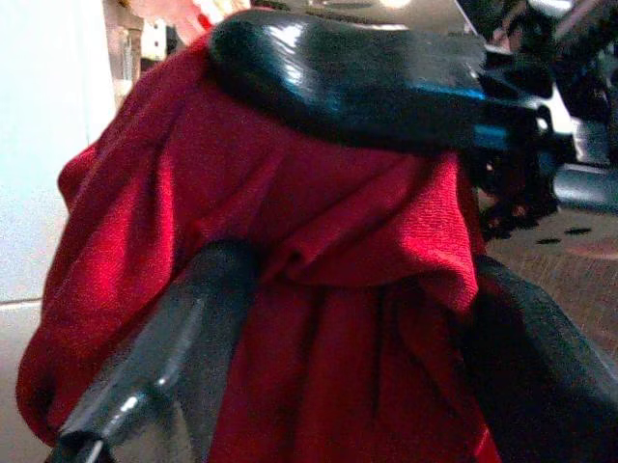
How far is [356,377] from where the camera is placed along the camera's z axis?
95 millimetres

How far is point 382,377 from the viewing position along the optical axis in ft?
0.304

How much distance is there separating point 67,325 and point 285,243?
4.8 cm

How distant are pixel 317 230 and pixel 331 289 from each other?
19 mm

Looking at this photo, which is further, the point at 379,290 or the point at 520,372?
the point at 379,290

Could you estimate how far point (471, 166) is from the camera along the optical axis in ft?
0.276

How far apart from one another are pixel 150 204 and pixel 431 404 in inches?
3.02

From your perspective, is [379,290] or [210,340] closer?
[210,340]

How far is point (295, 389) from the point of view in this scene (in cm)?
9.8

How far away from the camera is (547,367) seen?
0.060 m

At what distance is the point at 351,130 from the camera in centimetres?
7.7

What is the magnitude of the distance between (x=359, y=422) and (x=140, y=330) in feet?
0.188

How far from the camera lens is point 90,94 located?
23.6 cm

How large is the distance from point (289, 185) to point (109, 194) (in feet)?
0.135

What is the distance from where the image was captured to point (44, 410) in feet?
0.277

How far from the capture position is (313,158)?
0.269ft

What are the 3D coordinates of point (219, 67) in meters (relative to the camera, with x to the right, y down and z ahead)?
(-0.019, -0.034, 0.082)

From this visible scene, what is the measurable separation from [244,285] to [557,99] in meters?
0.076

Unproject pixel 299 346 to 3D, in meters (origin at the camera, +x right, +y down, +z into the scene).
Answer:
(-0.003, 0.029, 0.098)

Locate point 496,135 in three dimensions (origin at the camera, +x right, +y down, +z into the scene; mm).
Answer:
(38, -19, 80)
